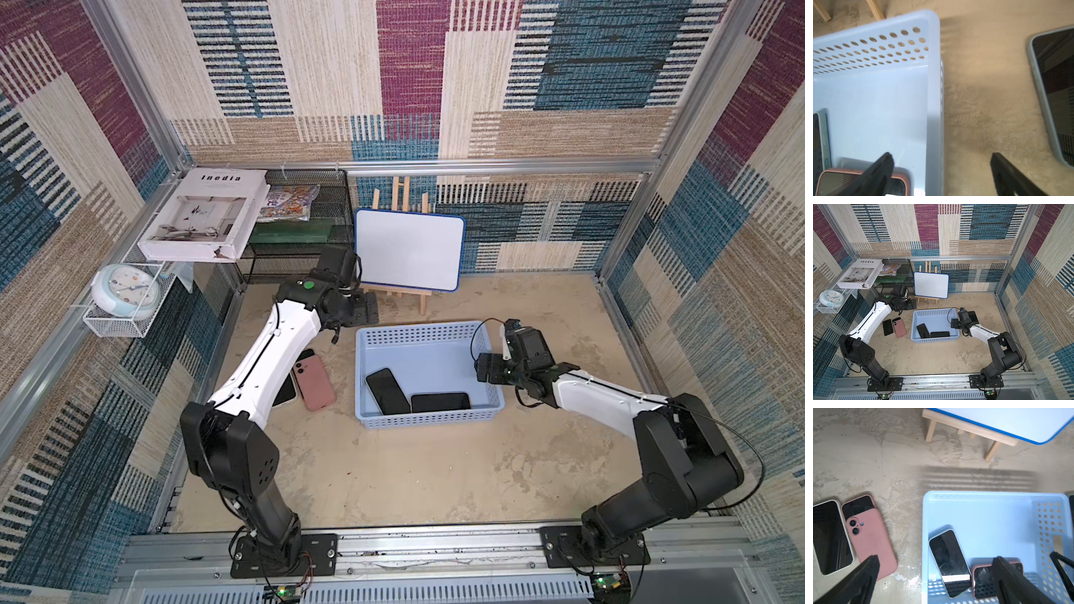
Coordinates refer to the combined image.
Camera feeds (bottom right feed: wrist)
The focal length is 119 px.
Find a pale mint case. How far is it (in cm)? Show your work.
Pixel: (948, 556)
Endpoints: (938, 569), (964, 558)
Apparent size = sqrt((964 - 938)^2 + (569 - 558)^2) = 28 px
Real size: about 6.9 cm
Distance = focal length * real size / apparent size = 119 * 6.9 / 28 = 29.3 cm
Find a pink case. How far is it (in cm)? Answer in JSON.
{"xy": [981, 575], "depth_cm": 30.2}
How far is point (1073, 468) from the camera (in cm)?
38.3
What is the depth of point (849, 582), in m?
0.07
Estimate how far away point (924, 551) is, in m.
0.23
